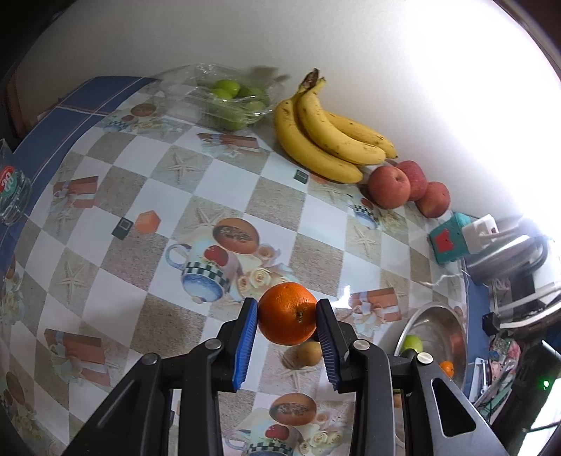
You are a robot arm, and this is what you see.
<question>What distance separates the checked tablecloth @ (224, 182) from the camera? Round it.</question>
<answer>25 cm</answer>
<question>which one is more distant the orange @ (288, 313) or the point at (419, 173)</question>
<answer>The point at (419, 173)</answer>
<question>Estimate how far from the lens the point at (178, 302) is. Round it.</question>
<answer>19 cm</answer>
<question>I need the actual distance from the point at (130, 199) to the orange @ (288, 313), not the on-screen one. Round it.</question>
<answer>23 cm</answer>
